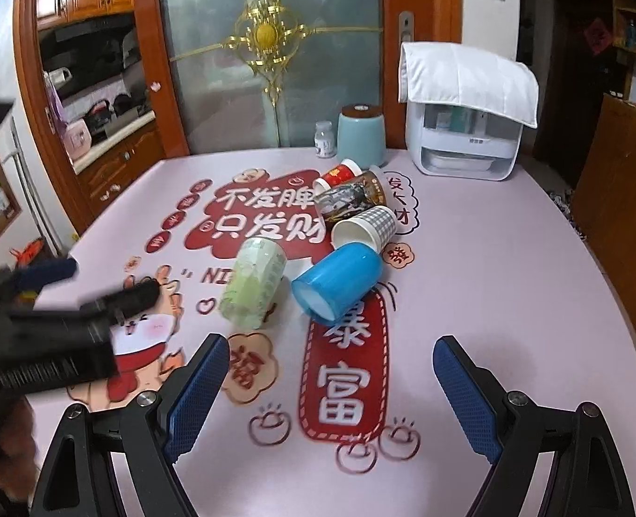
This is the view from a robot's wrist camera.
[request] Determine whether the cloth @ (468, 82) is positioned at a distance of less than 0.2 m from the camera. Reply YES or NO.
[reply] NO
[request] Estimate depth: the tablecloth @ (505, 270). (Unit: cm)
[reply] 37.8
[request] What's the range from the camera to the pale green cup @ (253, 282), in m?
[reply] 0.329
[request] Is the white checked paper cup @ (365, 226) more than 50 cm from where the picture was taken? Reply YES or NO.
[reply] NO
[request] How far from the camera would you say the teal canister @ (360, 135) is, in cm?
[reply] 56.5
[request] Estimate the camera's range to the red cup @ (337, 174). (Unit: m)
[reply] 0.497
